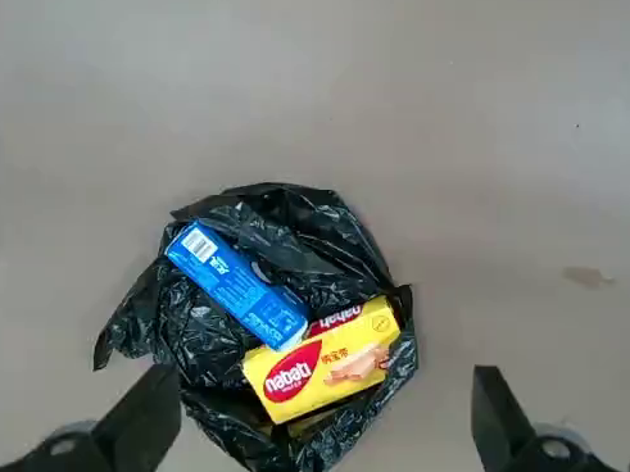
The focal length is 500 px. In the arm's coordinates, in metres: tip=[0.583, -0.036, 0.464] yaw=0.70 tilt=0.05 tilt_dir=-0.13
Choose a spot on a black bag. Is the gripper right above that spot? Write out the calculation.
Black bag: pixel (306, 240)
Going straight down, the gripper lands at: (342, 193)
Gap right in the image ≈ -0.044 m
Gap up in the image ≈ -0.053 m
Image right, in the arm's axes = (cos(yaw), sin(yaw)) = (cos(0.70), sin(0.70)) = (0.765, 0.644)
Image up, in the arm's axes = (-sin(yaw), cos(yaw)) = (-0.644, 0.765)
Move = gap right × image right + gap up × image up = -0.044 × (0.765, 0.644) + (-0.053) × (-0.644, 0.765) = (0.000, -0.069) m
New position = tip + move = (0.583, -0.036) + (0.000, -0.069) = (0.583, -0.105) m
Distance to move = √(0.000² + (-0.069)²) = 0.069 m
Lined up (within 0.02 m)? 0.069 ≥ 0.02, so no
